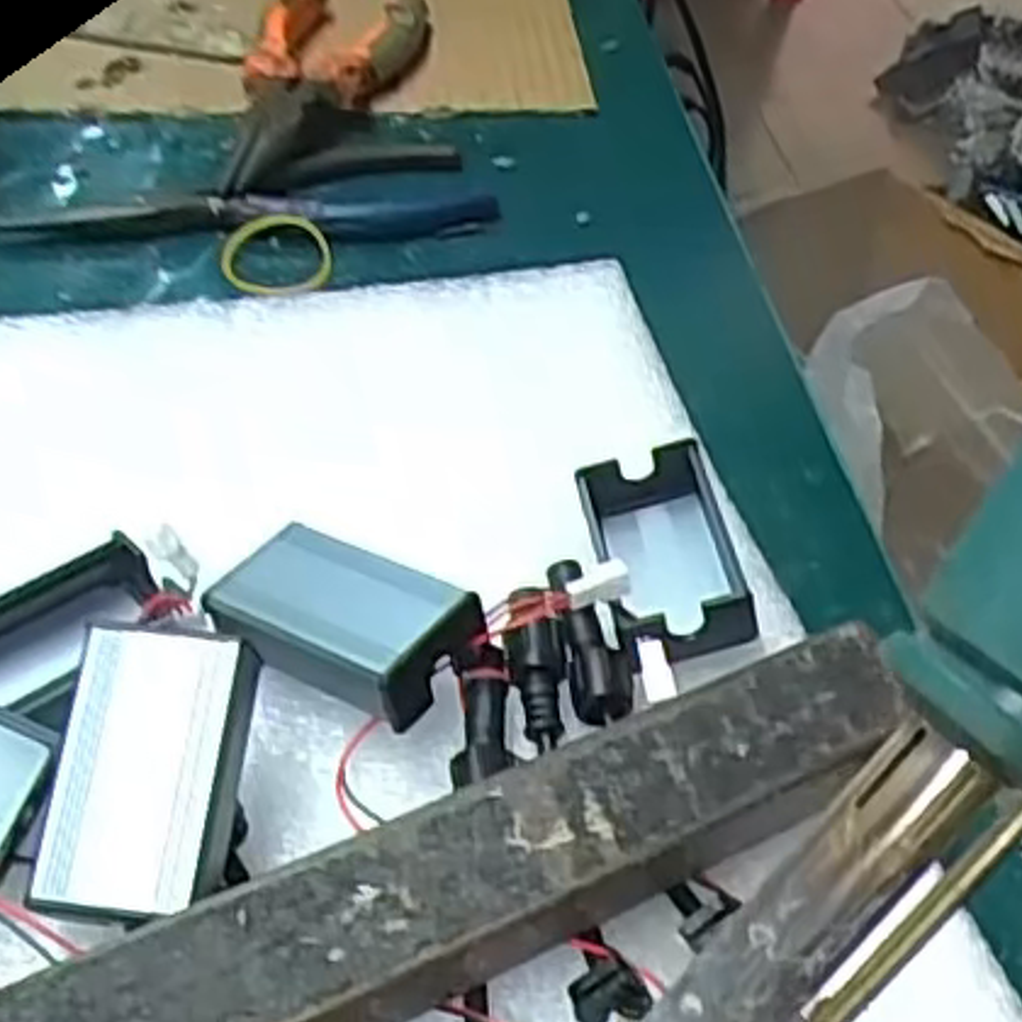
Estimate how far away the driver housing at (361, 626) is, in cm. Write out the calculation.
Opposite edges: (212, 584), (434, 699)
Physical span ≈ 5.0 cm
Span in the image = √((434 - 212)² + (699 - 584)²) = 250 px
Focal length ≈ 1350 px
Distance from the camera = focal length · physical span / span in the image = 1350 · 5.0 / 250 = 27.0 cm
